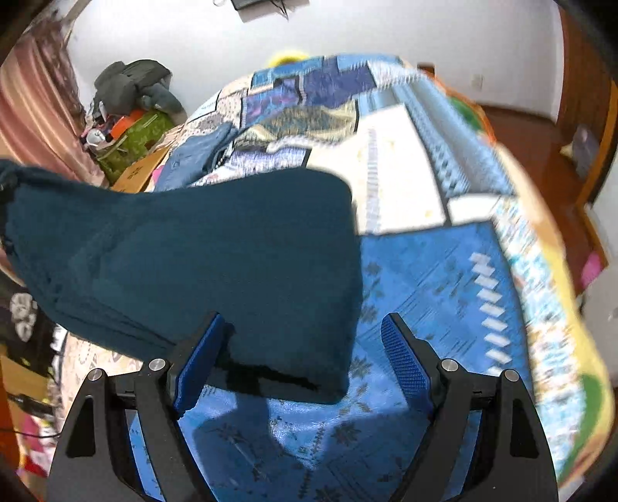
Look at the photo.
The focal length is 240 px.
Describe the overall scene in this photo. A black two-fingered gripper with blue pads reaches over a bed spread with a patchwork cover. A dark navy garment lies across the bed, with a smaller piece of blue cloth behind it. Bags and other items are piled in the background near a pinkish curtain, and a doorway is visible on the right.
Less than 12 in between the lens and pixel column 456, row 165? yes
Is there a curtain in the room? Yes, a pinkish curtain hangs at the left side of the room.
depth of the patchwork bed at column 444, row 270 5.5 in
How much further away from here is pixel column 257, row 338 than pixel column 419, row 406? 2.2 in
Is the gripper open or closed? It is open.
